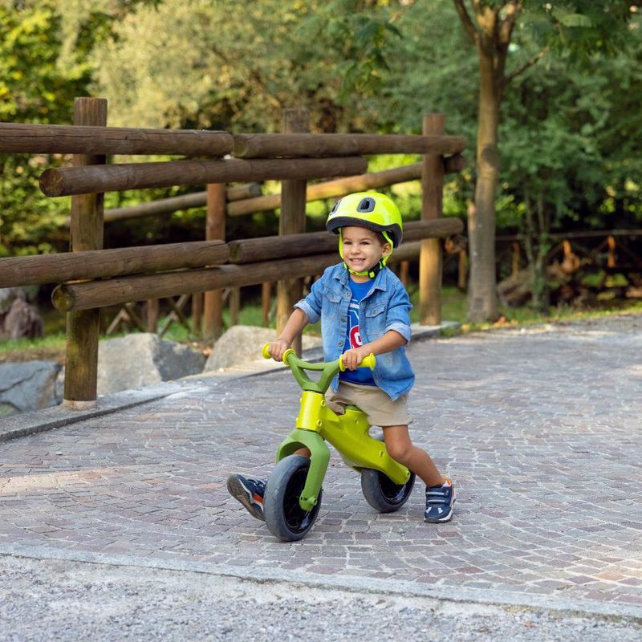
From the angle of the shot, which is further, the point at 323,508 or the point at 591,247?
the point at 591,247

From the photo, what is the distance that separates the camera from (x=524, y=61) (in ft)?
58.1

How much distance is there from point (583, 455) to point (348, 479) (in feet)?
4.65

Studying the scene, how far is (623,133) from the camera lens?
19422 millimetres

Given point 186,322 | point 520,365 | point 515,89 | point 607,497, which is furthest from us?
point 515,89

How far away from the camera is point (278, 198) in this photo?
463 inches

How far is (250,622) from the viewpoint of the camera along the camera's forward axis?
380 cm

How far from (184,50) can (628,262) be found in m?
9.32

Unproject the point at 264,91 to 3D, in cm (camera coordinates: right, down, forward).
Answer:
(-104, -422, 2148)

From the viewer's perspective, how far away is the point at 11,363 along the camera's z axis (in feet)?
39.9

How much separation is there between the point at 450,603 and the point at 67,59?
19132 millimetres

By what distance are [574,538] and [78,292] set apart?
3.52 metres

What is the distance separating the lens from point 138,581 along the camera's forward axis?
4176 millimetres

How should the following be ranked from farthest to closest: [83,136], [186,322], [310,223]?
[310,223] > [186,322] > [83,136]

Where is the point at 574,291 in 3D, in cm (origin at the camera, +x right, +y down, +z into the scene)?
(485, -56, 2233)

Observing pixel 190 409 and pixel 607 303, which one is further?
pixel 607 303

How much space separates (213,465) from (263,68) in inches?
612

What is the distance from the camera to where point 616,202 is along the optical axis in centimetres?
2252

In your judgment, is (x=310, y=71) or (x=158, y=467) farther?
(x=310, y=71)

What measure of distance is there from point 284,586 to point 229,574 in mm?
225

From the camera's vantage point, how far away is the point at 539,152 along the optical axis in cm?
1891

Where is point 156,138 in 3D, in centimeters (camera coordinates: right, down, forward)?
(-106, -118, 755)

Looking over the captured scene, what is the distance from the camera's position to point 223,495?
5.46 m
